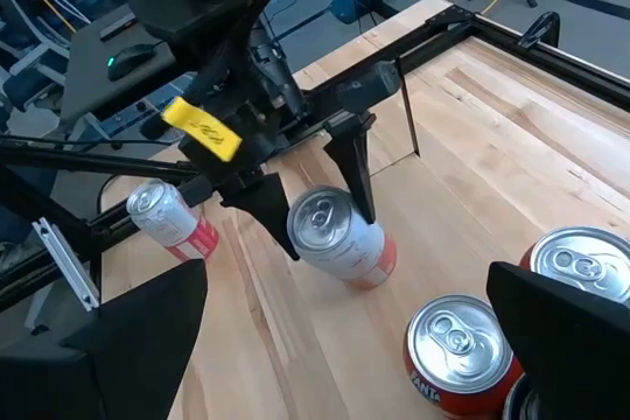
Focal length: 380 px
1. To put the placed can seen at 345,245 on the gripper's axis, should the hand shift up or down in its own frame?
down
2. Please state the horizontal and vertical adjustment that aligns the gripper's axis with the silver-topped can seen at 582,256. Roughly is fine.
right by 14 cm, down by 4 cm
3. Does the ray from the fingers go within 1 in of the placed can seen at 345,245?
no
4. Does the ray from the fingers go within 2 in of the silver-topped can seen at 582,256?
no
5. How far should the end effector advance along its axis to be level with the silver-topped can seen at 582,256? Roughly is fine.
9 cm
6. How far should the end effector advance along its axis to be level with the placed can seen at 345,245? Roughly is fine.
16 cm
